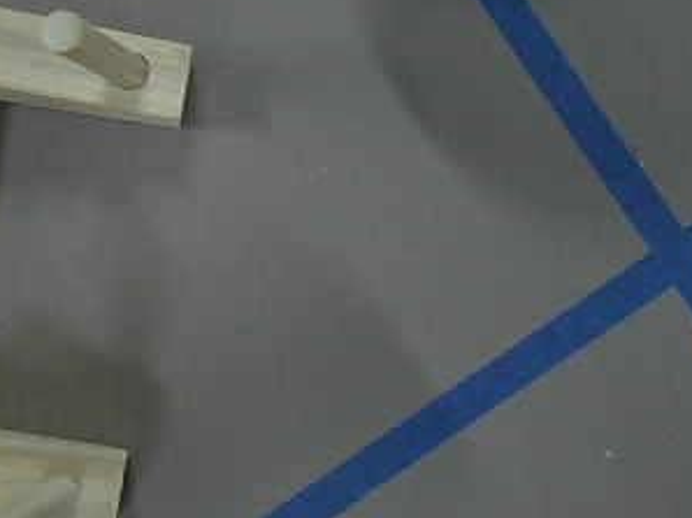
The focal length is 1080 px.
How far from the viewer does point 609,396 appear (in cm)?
26.5

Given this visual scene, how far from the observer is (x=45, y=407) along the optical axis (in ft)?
0.930

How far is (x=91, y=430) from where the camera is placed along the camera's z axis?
282 mm

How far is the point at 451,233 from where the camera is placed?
0.270 meters

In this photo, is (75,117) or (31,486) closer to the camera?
(31,486)

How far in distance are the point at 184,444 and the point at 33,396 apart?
0.040m

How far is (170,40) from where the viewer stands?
0.279m

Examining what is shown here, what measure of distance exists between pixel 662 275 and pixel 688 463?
47 mm

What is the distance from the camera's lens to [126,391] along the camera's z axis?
0.921 feet

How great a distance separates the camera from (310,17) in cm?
27.4

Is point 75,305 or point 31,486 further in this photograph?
point 75,305

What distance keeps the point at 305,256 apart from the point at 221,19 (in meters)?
0.064

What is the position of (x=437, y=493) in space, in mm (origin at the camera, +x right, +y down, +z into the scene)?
(23, 58, 270)

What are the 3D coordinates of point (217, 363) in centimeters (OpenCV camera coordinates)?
(-3.2, 2.6, 27.8)

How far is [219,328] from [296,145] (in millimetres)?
50

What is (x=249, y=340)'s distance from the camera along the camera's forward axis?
277 mm

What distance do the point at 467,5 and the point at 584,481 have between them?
12.3cm

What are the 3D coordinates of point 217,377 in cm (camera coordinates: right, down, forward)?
(-3.2, 2.9, 27.8)

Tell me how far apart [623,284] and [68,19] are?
0.469ft

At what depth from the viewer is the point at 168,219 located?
11.01 inches
